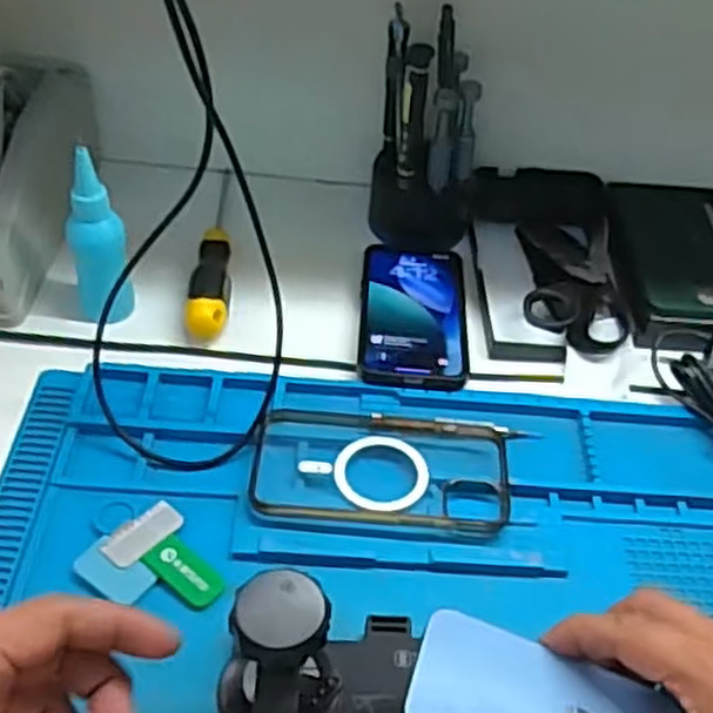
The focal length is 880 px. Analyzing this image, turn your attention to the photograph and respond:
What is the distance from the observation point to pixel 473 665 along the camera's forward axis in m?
0.375

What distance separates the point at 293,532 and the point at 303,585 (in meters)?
0.138

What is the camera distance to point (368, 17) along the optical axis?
740mm

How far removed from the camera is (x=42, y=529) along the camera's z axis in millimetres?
495

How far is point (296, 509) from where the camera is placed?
508mm

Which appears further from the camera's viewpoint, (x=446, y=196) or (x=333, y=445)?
(x=446, y=196)

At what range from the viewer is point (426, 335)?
1.992 feet

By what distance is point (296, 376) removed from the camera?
58.1cm

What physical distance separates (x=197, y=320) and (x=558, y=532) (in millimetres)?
277

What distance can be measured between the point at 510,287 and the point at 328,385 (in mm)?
171

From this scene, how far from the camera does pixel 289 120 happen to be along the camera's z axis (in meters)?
0.763

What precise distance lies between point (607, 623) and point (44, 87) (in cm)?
55.4

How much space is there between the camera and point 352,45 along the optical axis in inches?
29.55

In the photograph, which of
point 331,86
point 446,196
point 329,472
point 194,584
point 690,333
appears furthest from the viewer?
point 331,86

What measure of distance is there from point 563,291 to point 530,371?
0.067 metres

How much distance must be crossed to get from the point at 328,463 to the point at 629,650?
0.219 metres

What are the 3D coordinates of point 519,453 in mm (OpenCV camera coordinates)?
(104, 62, 554)

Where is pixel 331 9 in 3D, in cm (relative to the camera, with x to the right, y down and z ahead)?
(-1.9, -28.0, 73.0)

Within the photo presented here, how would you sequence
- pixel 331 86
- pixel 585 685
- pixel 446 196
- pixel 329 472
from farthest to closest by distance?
pixel 331 86, pixel 446 196, pixel 329 472, pixel 585 685

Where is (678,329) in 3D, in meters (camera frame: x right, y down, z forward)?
(0.230, -0.019, 0.619)

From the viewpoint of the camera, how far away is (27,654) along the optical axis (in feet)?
1.109

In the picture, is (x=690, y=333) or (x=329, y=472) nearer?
(x=329, y=472)

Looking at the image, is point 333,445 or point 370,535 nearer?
point 370,535
